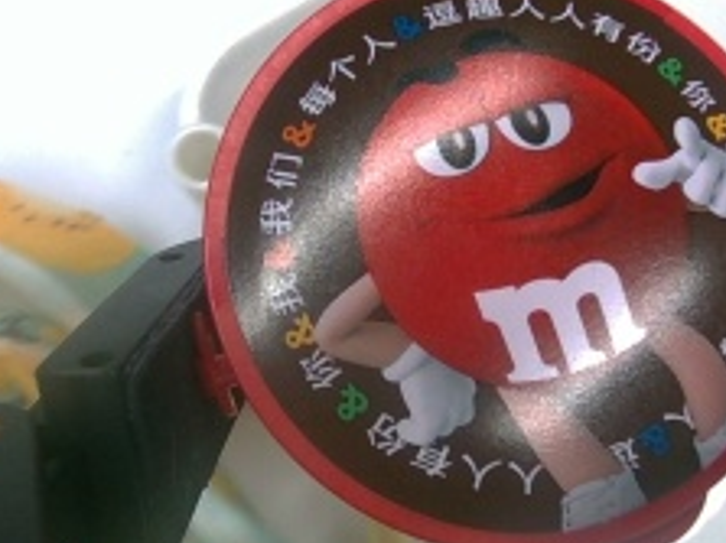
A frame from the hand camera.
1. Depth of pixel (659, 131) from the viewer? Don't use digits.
seventy-one millimetres
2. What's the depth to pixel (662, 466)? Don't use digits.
sixty-four millimetres
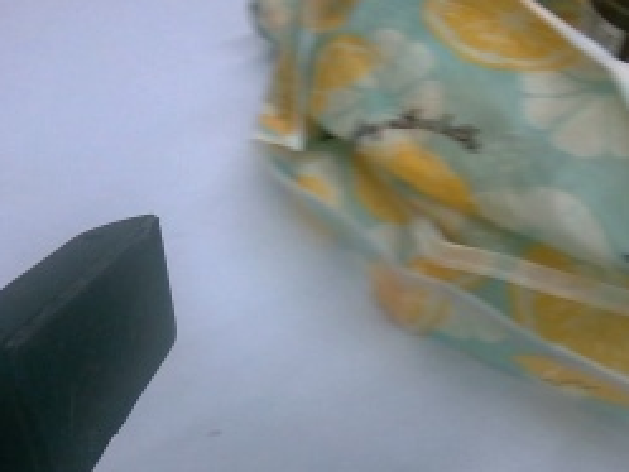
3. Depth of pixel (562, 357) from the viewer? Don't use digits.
one hundred twenty-eight millimetres
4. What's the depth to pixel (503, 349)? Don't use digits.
one hundred thirty-four millimetres
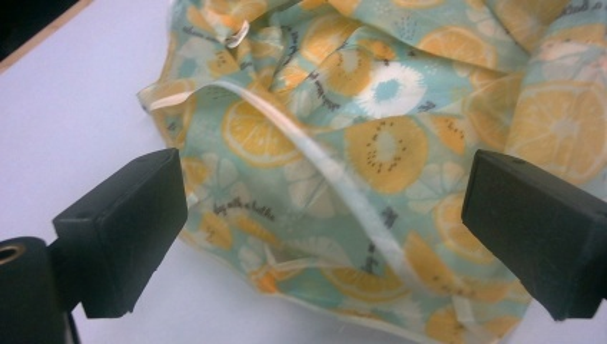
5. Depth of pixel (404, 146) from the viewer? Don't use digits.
one hundred sixty-five millimetres
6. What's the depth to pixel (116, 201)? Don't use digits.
sixty-six millimetres
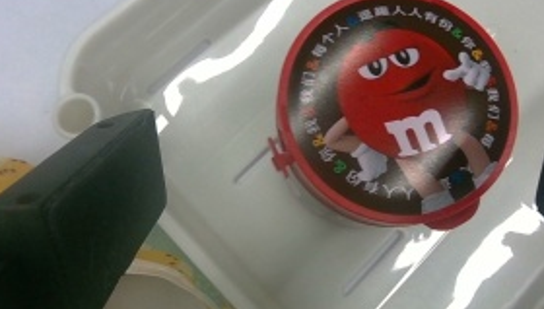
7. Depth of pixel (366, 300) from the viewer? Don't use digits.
one hundred seventy-one millimetres
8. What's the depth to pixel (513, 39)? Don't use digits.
one hundred eighty-eight millimetres
